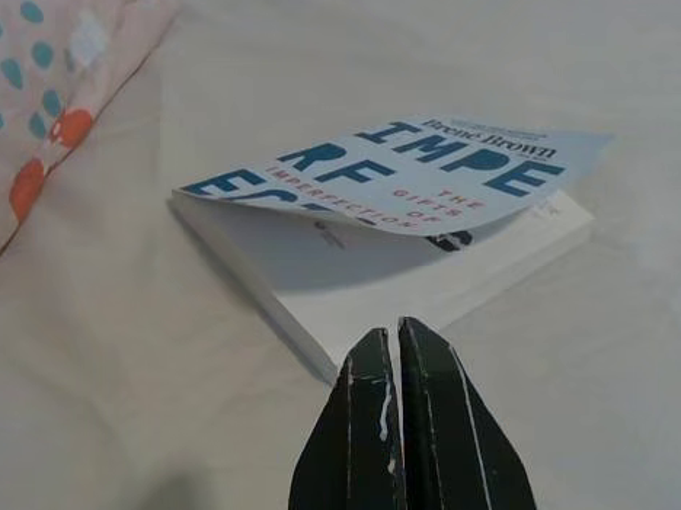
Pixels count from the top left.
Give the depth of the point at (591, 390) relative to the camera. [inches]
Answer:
10.0
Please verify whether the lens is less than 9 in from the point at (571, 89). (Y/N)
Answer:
N
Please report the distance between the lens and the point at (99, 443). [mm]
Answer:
204
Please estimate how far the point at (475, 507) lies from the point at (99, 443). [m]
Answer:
0.173
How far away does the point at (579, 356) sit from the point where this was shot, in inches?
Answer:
10.5
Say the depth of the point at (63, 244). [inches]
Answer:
10.6
